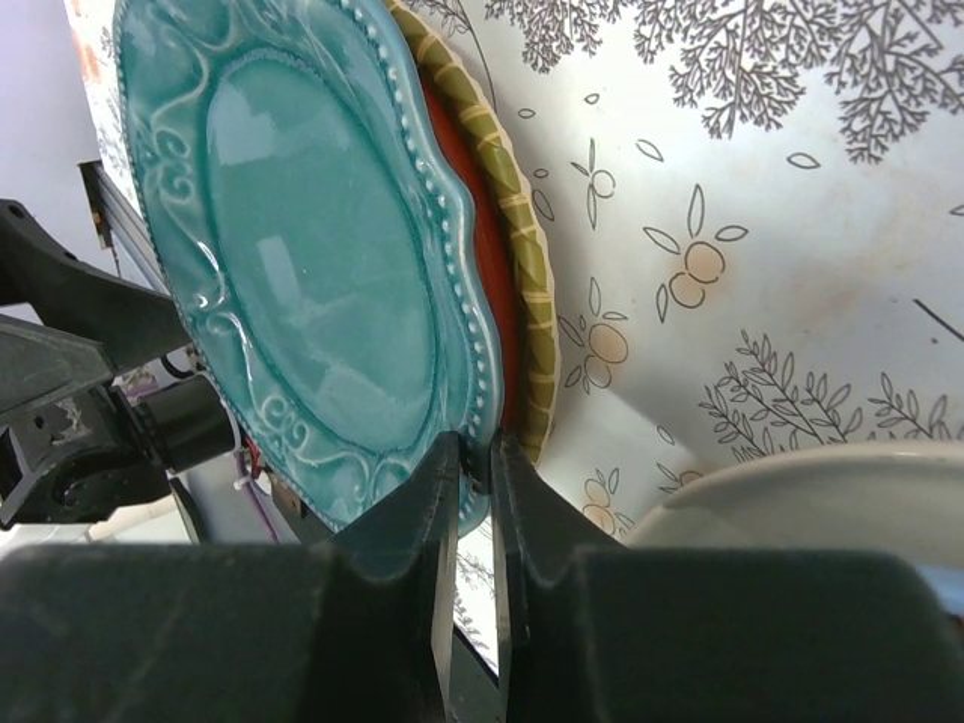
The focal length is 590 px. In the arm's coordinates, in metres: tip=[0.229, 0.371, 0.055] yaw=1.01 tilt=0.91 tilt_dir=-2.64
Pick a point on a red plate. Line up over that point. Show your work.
Red plate: pixel (500, 286)
Spot straight below the gripper: (580, 391)
Offset right in the image ≈ 0.002 m
Offset up in the image ≈ 0.042 m
Image right, in the arm's axes = (cos(yaw), sin(yaw)) = (cos(1.01), sin(1.01)) = (0.532, 0.847)
Image up, in the arm's axes = (-sin(yaw), cos(yaw)) = (-0.847, 0.532)
Move = offset right × image right + offset up × image up = 0.002 × (0.532, 0.847) + 0.042 × (-0.847, 0.532) = (-0.035, 0.024) m
New position = tip + move = (0.229, 0.371) + (-0.035, 0.024) = (0.194, 0.395) m
Length of the move = √((-0.035)² + 0.024²) = 0.042 m
Lined up already (within 0.02 m)? 0.042 ≥ 0.02, so no
